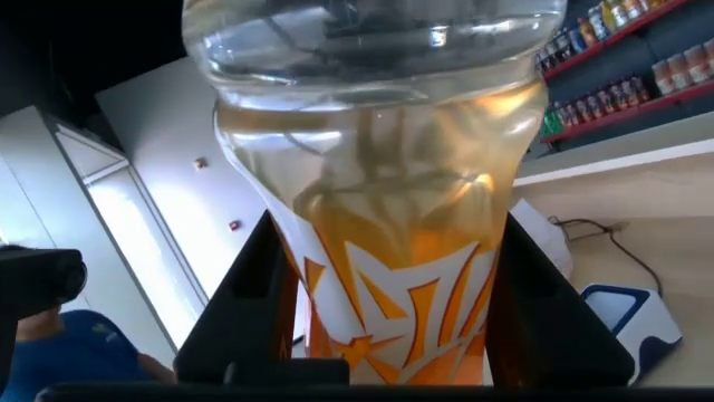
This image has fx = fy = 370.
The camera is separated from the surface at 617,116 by 77.6 inches.
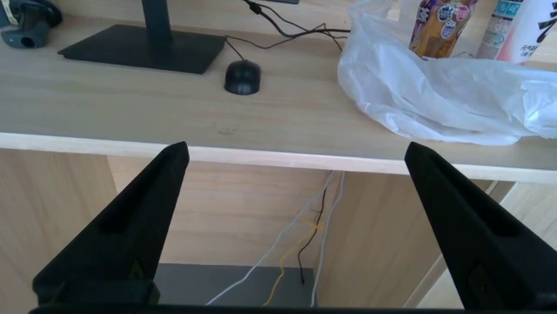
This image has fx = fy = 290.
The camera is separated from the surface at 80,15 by 22.9 inches.
